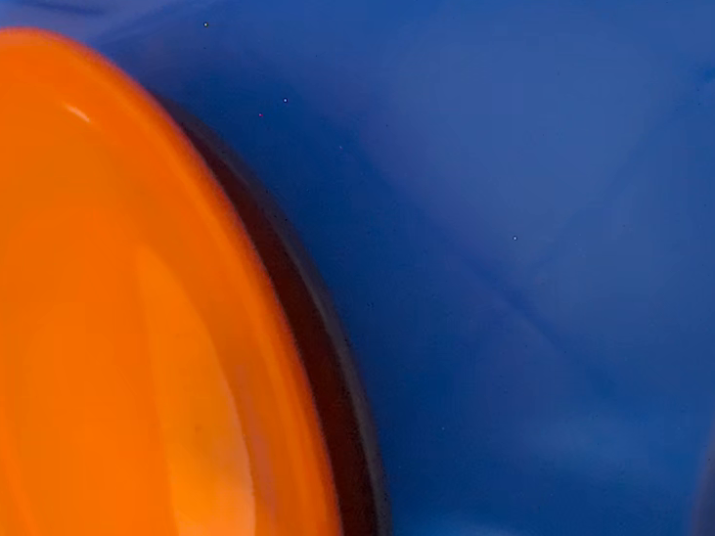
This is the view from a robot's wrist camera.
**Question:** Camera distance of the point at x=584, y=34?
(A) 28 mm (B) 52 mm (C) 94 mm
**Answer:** C

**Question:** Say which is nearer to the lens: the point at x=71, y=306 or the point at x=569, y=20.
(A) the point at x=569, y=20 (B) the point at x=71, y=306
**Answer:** A

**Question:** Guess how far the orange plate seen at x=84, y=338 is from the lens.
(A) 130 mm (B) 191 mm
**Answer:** A

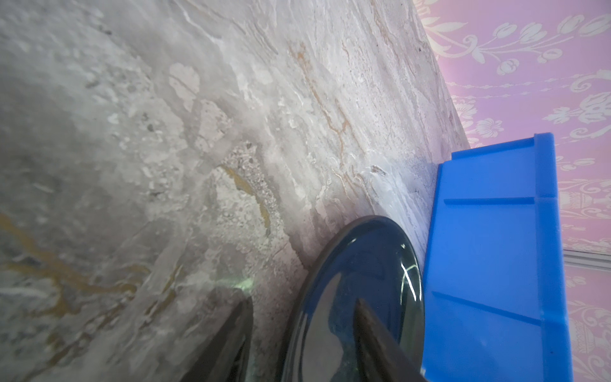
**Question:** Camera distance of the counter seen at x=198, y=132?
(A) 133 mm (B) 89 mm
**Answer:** B

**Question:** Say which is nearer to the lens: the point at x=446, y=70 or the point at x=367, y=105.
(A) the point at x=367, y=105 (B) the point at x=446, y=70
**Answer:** A

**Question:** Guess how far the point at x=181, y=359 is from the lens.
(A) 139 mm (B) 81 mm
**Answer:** B

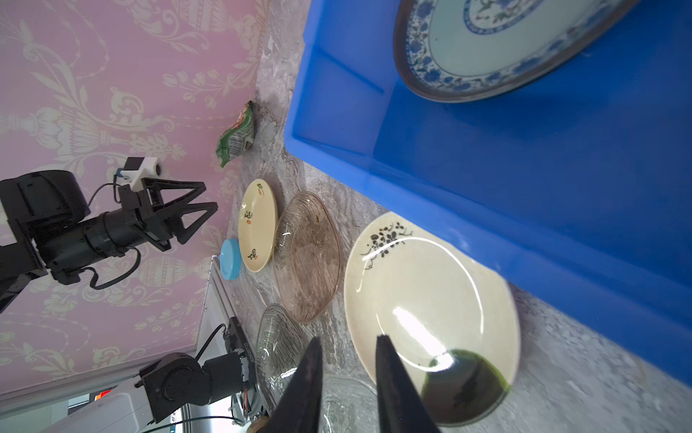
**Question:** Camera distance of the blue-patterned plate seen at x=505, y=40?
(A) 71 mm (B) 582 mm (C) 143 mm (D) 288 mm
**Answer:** C

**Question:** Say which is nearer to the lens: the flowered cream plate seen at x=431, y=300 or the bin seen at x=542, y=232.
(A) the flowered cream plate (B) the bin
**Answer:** B

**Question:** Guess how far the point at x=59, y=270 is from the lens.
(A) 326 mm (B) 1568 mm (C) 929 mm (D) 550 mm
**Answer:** A

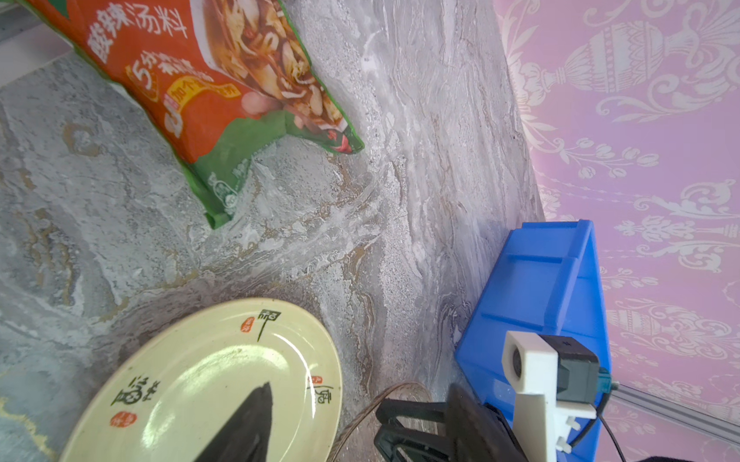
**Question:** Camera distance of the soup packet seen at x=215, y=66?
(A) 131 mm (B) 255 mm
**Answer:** A

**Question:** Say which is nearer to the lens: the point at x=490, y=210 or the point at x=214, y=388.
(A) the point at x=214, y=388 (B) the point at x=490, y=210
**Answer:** A

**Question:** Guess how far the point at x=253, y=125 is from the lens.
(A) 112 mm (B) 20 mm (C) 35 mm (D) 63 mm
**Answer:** A

